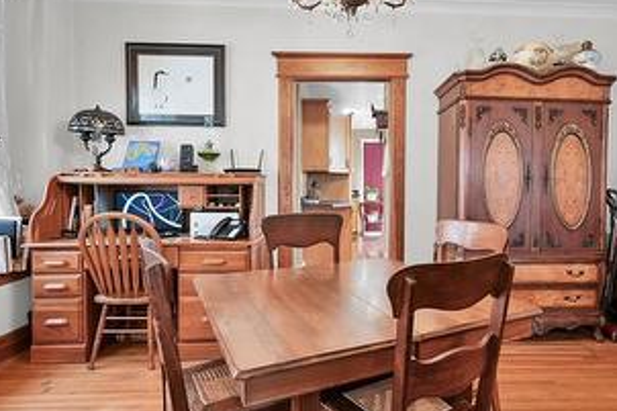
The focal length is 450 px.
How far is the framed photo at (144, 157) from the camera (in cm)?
335.0
